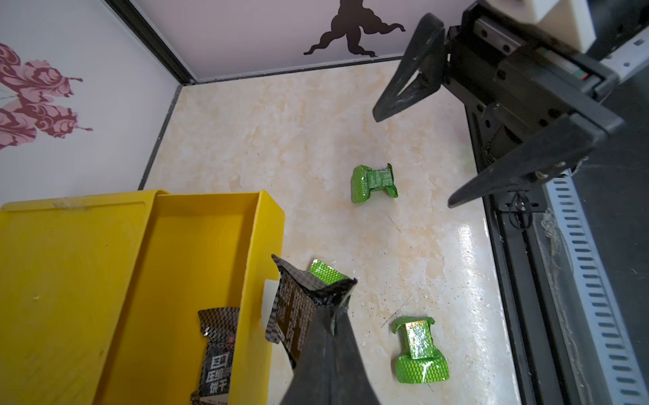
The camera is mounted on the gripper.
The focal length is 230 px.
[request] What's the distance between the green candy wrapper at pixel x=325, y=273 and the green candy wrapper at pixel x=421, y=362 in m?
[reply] 0.169
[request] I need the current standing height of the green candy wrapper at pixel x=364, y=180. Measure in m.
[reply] 0.020
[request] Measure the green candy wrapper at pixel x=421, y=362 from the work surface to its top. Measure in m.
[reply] 0.022
